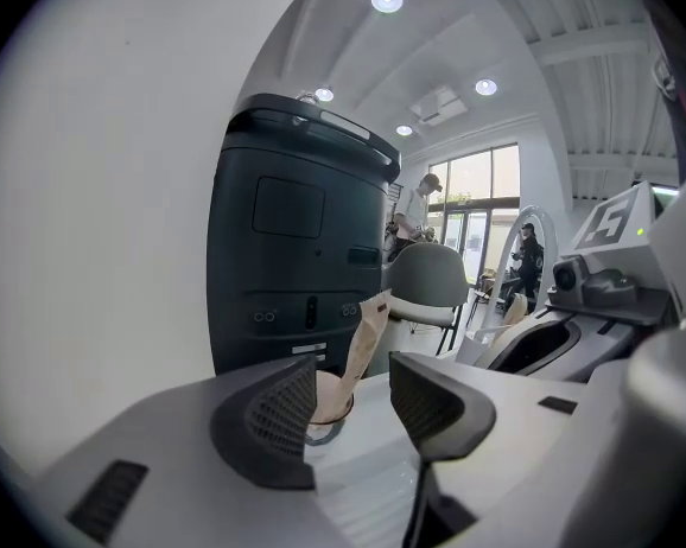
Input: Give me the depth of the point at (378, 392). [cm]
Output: 27.2
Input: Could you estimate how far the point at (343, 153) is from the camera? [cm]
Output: 39.7
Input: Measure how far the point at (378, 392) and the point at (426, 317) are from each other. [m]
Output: 0.725
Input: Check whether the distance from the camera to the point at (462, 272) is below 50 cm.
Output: no
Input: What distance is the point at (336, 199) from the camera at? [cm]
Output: 42.3
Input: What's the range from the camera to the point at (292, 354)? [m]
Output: 0.443
